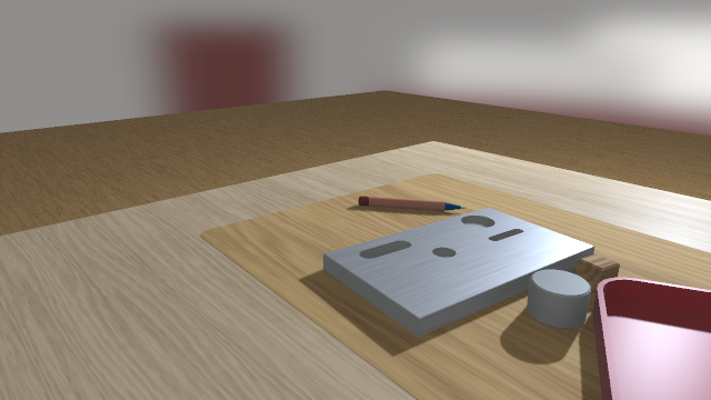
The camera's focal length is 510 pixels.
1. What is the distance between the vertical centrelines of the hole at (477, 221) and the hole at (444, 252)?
78 millimetres
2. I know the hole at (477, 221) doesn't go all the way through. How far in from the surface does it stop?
6 millimetres
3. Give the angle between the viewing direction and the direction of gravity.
71°
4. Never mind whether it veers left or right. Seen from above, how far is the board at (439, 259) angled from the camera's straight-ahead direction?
55°
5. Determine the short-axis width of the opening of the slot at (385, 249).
16 millimetres
